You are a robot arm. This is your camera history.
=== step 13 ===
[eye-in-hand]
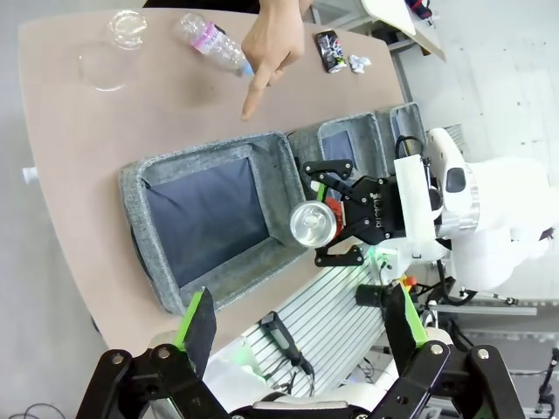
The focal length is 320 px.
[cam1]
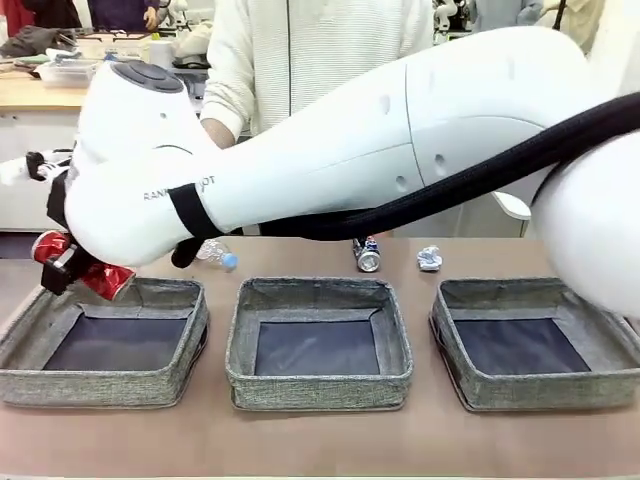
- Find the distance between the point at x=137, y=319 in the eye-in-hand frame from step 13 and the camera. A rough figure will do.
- roughly 0.41 m
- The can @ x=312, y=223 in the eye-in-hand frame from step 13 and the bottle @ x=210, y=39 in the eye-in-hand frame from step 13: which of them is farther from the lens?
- the bottle
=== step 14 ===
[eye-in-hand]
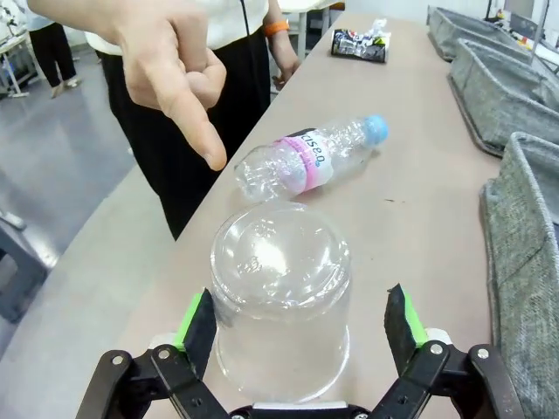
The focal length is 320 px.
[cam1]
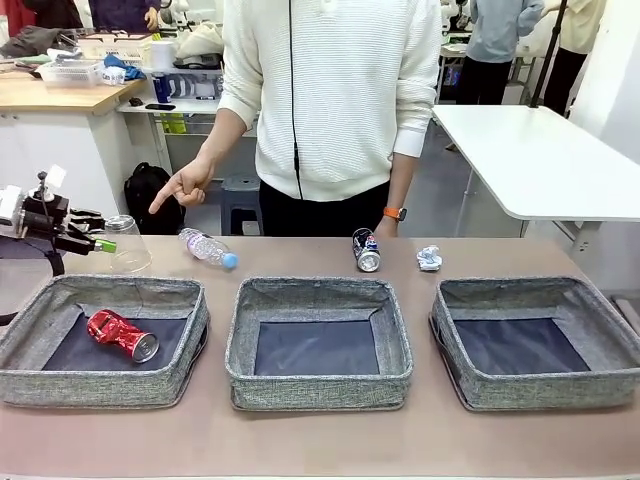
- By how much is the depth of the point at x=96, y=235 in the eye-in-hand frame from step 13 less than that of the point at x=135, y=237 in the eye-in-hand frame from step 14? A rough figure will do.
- 1.01 m
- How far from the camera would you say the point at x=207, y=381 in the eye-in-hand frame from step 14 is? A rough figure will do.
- roughly 0.18 m
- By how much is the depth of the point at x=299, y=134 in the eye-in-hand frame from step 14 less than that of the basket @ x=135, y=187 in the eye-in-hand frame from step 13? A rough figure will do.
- 0.06 m
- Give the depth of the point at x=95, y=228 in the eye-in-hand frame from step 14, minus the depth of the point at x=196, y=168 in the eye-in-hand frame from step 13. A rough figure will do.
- 0.94 m
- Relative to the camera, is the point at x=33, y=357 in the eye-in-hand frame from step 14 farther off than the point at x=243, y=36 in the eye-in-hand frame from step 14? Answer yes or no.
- yes
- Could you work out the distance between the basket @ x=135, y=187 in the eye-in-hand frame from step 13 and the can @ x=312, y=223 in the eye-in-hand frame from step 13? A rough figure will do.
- roughly 0.21 m
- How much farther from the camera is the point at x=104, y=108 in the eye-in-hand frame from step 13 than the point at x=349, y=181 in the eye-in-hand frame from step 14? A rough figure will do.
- 0.07 m
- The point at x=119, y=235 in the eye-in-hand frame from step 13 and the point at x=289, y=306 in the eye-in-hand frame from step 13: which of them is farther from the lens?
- the point at x=289, y=306 in the eye-in-hand frame from step 13
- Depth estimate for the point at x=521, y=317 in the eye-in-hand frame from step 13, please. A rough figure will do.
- roughly 2.89 m
